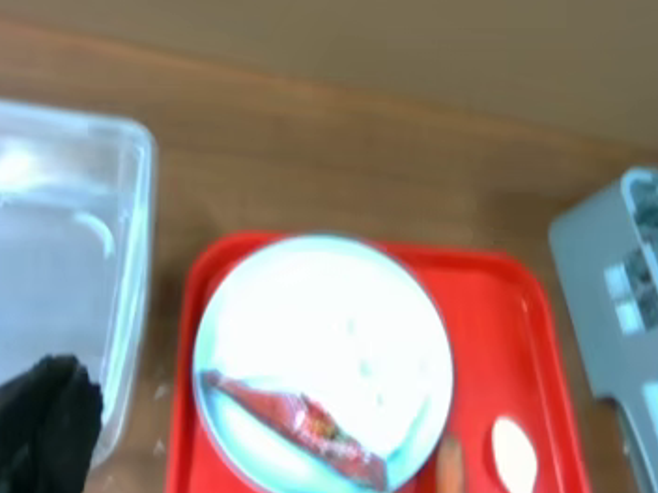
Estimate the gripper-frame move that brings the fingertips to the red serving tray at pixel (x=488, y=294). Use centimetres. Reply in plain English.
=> Shift 8.5 centimeters right, 24.7 centimeters down and 34.7 centimeters forward.
